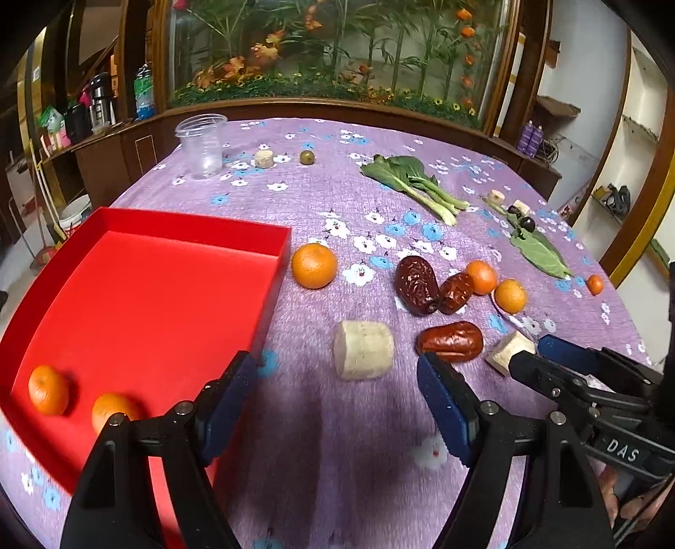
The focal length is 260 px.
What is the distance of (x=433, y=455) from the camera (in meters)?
0.124

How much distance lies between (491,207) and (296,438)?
0.430m

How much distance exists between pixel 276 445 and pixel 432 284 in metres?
0.154

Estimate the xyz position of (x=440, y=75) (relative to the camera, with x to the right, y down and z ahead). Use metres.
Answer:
(0.557, -1.119, 0.966)

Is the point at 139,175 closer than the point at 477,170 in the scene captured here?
No

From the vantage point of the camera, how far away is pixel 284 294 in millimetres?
197

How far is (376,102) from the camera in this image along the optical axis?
105.7cm

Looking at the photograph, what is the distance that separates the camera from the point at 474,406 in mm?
71

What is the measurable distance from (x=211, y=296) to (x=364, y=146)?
424 mm

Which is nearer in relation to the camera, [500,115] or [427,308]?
[427,308]

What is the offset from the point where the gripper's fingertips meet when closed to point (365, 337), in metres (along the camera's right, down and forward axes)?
(0.017, -0.005, 0.013)

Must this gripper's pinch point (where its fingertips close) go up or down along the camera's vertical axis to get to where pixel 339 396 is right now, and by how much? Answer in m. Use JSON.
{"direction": "down", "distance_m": 0.033}

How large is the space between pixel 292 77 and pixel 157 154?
32.21 inches

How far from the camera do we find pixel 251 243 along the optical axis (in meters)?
0.211

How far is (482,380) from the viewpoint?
161 mm

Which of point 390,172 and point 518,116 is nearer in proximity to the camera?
point 390,172

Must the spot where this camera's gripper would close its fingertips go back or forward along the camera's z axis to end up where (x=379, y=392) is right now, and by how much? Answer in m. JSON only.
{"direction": "forward", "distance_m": 0.021}

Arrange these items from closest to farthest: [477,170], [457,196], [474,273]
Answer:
[474,273] < [457,196] < [477,170]

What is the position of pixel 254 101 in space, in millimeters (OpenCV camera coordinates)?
(-384, -858, 948)

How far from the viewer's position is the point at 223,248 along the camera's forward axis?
8.51 inches

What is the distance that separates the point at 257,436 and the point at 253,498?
38 mm

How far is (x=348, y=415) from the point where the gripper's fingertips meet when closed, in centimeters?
4.4

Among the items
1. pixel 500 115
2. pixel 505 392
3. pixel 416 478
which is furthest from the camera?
pixel 500 115

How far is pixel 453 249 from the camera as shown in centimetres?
25.3

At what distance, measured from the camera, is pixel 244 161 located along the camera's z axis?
14.33 inches

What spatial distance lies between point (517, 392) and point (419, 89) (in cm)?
145.2

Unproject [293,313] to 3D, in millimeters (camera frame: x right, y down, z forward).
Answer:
(-31, 21, 186)
